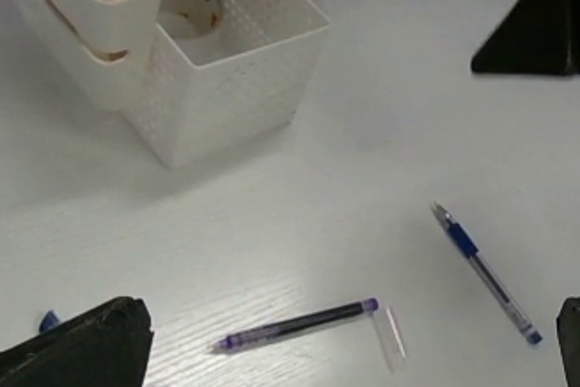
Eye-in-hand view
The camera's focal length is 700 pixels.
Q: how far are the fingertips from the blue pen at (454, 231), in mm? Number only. 412
